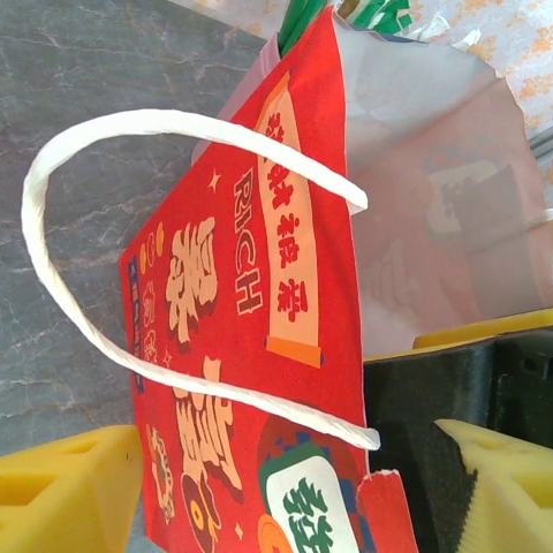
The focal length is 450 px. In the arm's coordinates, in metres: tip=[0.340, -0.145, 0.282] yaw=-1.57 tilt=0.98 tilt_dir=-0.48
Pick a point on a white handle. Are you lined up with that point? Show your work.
White handle: at (308, 169)
Spot straight below the gripper: (62, 454)
Gap right in the image: about -0.001 m
Gap up in the image: about 0.058 m
Image right, in the arm's axes = (cos(yaw), sin(yaw)) = (cos(-1.57), sin(-1.57)) = (0.001, -1.000)
Image up, in the arm's axes = (-sin(yaw), cos(yaw)) = (1.000, 0.001)
Move = gap right * image right + gap up * image up = -0.001 * (0.001, -1.000) + 0.058 * (1.000, 0.001) = (0.058, 0.001) m
Target = tip + move = (0.340, -0.145) + (0.058, 0.001) = (0.398, -0.144) m
Distance to move = sqrt(0.058^2 + 0.001^2) = 0.058 m
Lined up (within 0.02 m)? 0.058 >= 0.02, so no
